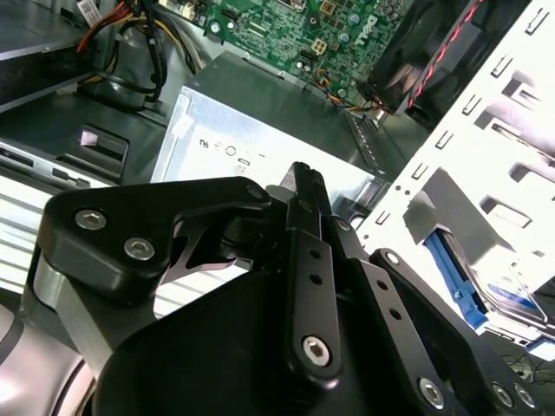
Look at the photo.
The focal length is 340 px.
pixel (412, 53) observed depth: 8.5 inches
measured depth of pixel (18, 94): 9.4 inches
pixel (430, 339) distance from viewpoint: 3.8 inches
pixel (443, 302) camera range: 4.2 inches
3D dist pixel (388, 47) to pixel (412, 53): 1.9 inches
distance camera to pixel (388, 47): 10.2 inches
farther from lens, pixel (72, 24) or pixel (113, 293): pixel (72, 24)
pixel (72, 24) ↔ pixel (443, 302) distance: 14.3 inches
